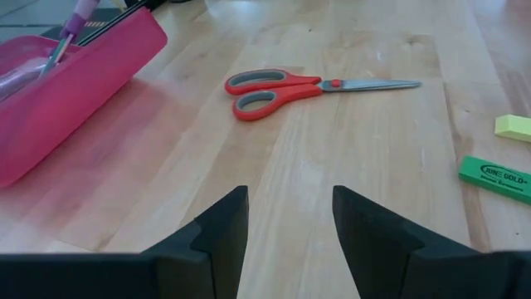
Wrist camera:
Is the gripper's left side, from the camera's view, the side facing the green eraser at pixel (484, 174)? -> no
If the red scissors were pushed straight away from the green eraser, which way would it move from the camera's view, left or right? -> left
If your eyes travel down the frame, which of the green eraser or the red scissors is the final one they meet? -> the green eraser
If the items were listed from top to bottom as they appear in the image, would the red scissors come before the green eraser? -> yes
